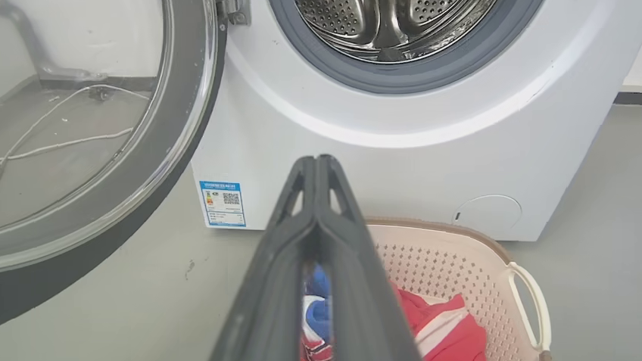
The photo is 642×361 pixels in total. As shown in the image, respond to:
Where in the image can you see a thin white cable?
(48, 148)

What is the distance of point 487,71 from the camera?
48.7 centimetres

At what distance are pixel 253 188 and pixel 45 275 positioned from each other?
1.077 feet

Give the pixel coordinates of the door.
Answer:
(188,72)

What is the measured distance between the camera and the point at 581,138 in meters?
0.526

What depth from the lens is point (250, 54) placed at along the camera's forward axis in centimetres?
48.6

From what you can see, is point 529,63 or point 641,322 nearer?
point 529,63

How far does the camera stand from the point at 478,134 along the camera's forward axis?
528mm

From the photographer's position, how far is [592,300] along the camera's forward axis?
0.627 metres

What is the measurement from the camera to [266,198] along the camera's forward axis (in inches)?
25.09

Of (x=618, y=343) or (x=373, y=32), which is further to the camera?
(x=373, y=32)

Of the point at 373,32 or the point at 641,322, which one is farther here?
the point at 373,32

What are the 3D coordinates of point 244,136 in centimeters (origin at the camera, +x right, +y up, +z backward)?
(-11.5, 6.6, -55.6)

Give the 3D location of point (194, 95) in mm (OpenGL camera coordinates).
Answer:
(-113, 76, -325)

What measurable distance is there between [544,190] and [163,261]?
0.663 meters

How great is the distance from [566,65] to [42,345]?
33.10 inches

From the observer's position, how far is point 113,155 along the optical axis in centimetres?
33.6

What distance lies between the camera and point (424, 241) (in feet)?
1.854

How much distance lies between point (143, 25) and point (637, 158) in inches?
44.55
